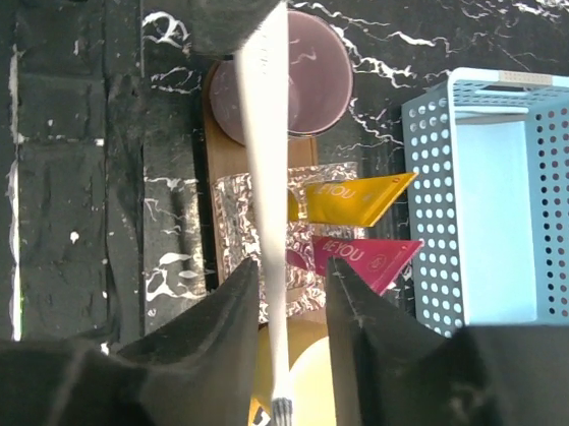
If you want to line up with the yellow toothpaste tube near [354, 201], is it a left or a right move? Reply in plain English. Right!
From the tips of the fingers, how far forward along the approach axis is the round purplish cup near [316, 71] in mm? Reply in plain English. Around 225 millimetres to go.
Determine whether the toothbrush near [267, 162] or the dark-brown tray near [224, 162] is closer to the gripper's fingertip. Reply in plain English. Should be the toothbrush.
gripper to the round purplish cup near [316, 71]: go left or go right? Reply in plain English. Hmm, right.
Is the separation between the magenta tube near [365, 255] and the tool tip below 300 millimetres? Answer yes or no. Yes
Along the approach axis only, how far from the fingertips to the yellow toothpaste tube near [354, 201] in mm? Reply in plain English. Something like 97 millimetres.
